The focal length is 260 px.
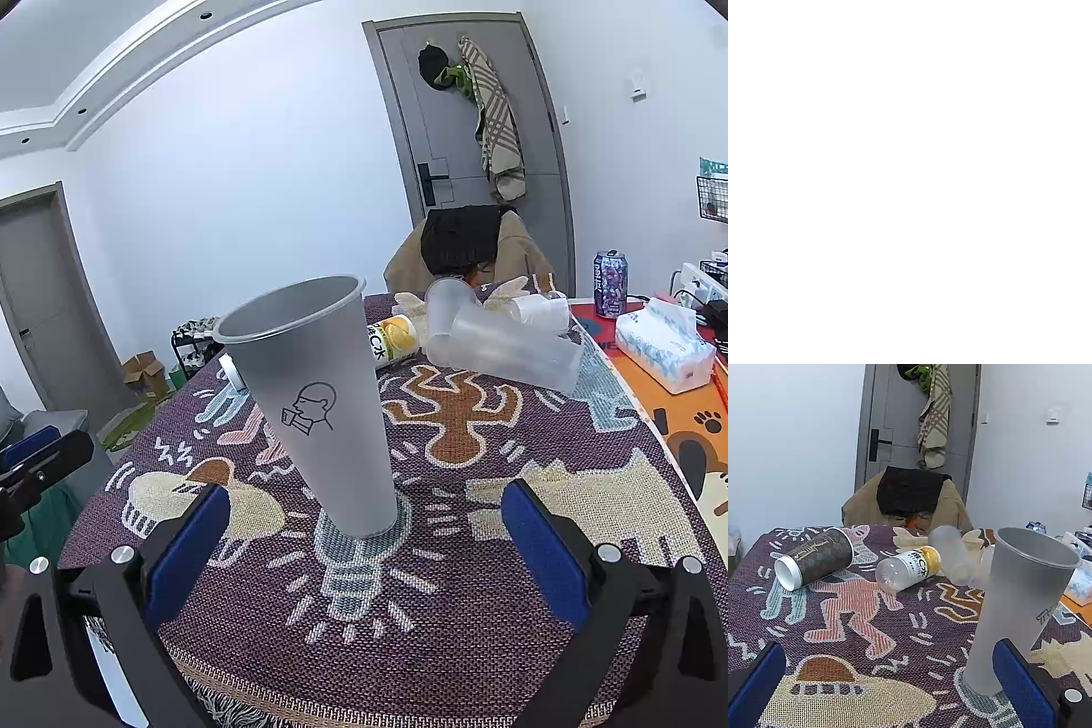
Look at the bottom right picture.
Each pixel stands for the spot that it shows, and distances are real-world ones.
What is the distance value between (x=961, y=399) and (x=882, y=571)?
6.114 ft

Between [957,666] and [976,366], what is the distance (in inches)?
87.64

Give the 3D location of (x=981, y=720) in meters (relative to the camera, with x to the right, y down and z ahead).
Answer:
(0.084, 0.188, 0.229)

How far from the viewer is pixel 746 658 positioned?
9.85 inches

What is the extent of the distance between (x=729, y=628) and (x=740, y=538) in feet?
5.769

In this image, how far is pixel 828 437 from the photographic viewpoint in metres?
1.649

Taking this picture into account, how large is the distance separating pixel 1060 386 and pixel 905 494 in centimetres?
106.5

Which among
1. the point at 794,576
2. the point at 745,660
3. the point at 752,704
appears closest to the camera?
the point at 752,704

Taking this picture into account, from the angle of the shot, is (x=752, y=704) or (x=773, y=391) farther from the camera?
(x=773, y=391)

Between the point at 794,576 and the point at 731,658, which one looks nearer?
the point at 731,658

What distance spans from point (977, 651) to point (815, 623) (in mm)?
232

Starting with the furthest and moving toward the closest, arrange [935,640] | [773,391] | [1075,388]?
[773,391], [1075,388], [935,640]

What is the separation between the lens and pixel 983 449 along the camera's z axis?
1.834m

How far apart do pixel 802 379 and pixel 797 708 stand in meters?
1.921

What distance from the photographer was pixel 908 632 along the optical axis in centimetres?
36.3

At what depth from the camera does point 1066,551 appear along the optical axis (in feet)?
0.720

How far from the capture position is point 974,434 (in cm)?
192.5

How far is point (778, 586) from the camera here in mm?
421

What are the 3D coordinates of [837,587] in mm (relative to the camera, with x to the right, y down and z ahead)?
(-132, 74, 454)

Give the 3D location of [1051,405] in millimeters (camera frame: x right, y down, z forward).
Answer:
(789, -787, 1121)

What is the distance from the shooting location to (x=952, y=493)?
1.120 m

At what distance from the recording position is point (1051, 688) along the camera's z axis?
0.072 metres
